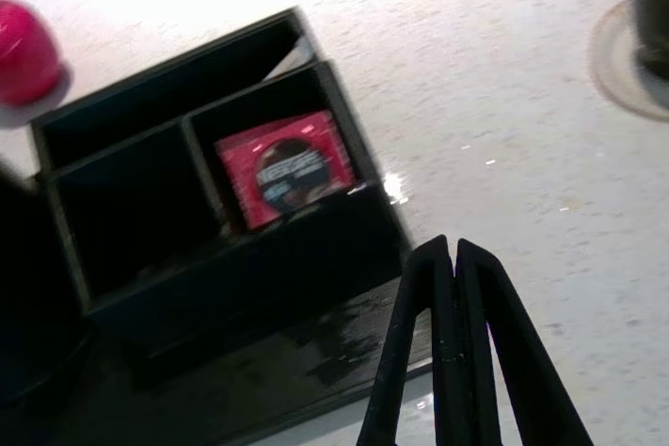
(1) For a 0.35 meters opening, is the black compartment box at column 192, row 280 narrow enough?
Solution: Yes
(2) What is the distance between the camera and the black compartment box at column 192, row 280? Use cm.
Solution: Depth: 31.6 centimeters.
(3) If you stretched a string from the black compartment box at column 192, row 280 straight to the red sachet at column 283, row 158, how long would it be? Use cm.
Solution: The distance is about 8.9 centimeters.
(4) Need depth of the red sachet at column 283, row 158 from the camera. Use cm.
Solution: 35.1 centimeters or so.
